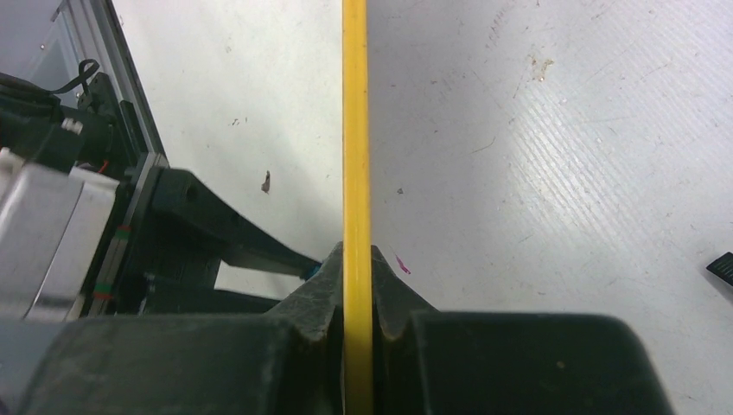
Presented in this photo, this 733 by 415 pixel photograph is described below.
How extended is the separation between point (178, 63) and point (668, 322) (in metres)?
0.508

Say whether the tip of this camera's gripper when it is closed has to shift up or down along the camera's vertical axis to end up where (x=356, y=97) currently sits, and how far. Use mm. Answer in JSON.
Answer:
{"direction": "up", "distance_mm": 42}

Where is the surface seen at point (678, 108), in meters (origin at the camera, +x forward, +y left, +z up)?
(0.211, -0.180, 0.056)

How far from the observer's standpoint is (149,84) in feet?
1.523

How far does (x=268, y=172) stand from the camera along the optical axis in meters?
0.356

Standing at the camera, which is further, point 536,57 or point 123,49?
point 123,49

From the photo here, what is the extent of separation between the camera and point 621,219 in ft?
0.721

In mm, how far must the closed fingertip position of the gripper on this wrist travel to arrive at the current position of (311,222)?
182

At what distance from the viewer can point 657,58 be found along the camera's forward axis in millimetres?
218

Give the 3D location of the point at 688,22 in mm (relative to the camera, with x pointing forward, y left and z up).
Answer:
(212, -186, 106)

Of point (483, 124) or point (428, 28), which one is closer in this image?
point (483, 124)

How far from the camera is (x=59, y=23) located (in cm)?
59.1

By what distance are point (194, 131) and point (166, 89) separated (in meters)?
0.083

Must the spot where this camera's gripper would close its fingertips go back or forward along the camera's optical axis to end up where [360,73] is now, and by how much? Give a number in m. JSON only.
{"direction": "back", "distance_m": 0.066}

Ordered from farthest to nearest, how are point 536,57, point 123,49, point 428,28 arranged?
point 123,49, point 428,28, point 536,57

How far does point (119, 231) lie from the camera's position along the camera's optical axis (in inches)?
6.10

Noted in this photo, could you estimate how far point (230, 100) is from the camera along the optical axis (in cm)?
39.0

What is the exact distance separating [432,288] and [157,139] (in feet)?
1.220

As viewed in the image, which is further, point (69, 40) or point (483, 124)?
point (69, 40)

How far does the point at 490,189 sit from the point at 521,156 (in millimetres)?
29

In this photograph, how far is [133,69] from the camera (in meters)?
0.491

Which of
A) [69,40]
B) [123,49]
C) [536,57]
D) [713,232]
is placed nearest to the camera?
[713,232]

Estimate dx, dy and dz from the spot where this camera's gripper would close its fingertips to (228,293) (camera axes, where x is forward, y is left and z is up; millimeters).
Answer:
(41, 66, -26)

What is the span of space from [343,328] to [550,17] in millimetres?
258

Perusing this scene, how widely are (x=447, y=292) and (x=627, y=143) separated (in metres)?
0.146

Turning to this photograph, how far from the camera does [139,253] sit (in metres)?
0.156

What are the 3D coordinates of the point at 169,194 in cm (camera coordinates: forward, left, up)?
(16.5, 8.6, 0.5)
